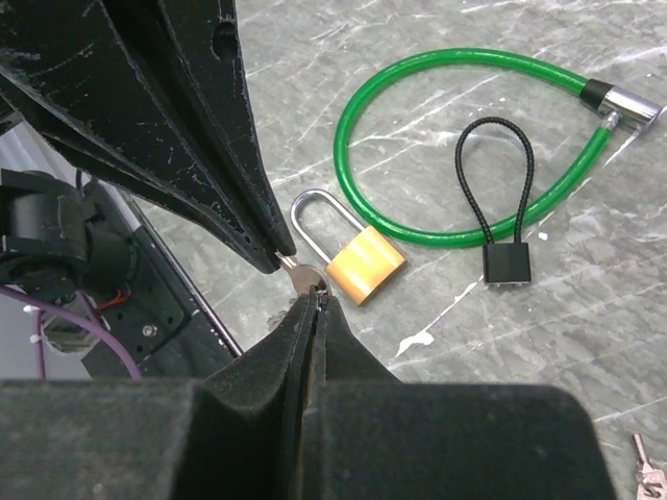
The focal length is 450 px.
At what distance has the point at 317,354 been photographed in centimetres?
9.4

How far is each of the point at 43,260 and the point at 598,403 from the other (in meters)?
0.425

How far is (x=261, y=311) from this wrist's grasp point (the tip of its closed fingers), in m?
0.272

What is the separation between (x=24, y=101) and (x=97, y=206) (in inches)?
15.80

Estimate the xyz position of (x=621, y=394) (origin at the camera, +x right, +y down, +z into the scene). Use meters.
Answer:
(0.209, 0.104, 0.324)

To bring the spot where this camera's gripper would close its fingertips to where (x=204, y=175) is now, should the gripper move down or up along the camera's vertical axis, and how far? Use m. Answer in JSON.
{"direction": "up", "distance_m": 0.038}

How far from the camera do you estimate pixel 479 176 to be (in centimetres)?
38.7

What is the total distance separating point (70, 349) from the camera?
1.478ft

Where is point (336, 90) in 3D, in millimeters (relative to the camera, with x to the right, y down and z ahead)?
(3, -157, 443)

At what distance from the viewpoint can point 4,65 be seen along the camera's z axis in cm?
7.3

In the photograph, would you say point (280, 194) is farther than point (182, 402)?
Yes

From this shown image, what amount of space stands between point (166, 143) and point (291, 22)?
0.428 metres

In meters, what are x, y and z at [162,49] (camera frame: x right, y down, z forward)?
(-0.036, -0.043, 0.095)

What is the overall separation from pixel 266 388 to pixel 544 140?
37.8 centimetres

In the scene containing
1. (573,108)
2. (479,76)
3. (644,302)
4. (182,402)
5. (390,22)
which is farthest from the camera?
(390,22)

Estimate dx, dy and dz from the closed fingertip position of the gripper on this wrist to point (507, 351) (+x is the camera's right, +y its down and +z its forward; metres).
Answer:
(0.140, 0.061, 0.201)

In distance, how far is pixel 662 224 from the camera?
0.342 metres

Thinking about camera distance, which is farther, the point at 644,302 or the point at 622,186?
the point at 622,186

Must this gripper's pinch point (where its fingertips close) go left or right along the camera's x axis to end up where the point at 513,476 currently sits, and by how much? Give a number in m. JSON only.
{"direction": "right", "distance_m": 0.017}

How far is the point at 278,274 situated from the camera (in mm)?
415

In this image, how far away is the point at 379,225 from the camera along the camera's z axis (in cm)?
39.2

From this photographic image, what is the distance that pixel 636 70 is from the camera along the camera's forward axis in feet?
1.222

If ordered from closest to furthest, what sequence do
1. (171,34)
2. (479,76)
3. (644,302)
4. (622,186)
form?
1. (171,34)
2. (644,302)
3. (622,186)
4. (479,76)

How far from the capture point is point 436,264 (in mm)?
380

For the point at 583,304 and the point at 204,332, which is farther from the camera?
the point at 204,332

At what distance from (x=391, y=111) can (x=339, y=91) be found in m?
0.059

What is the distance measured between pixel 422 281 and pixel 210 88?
0.983 ft
